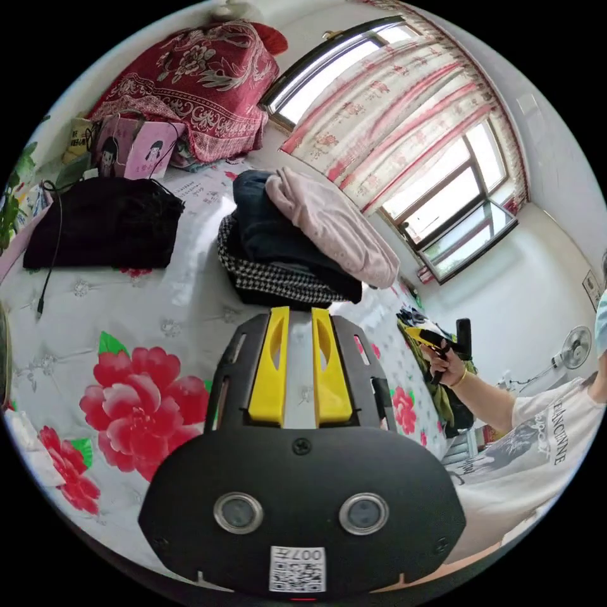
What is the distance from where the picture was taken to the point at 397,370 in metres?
0.760

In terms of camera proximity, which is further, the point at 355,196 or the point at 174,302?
the point at 355,196

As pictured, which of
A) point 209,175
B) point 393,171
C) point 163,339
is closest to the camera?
point 163,339

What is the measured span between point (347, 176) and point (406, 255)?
1367 millimetres

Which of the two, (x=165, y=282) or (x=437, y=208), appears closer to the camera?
(x=165, y=282)

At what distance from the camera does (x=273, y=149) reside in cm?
114.7

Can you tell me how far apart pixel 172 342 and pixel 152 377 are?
0.074 metres

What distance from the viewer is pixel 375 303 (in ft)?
3.512

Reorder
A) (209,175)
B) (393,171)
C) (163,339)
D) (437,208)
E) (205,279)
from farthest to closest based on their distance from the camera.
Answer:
1. (437,208)
2. (393,171)
3. (209,175)
4. (205,279)
5. (163,339)

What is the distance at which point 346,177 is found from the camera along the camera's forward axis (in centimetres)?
138.0

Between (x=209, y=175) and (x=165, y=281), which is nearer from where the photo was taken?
(x=165, y=281)

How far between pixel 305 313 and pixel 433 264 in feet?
8.788

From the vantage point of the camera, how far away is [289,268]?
35.0 centimetres

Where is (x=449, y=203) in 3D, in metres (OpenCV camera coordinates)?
(2.059, -1.493, 1.765)

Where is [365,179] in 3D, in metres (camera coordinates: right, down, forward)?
(0.573, -1.225, 1.379)

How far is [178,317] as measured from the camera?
0.291 meters

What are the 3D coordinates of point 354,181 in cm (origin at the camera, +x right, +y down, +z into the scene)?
(46.9, -120.4, 140.4)

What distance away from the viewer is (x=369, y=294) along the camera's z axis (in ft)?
3.554

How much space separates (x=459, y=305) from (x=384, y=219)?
5.410 ft

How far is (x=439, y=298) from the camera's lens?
2281 mm

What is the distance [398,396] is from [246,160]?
190.3 cm

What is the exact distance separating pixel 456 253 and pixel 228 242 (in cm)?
308.0

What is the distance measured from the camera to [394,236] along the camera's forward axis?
194.8 cm
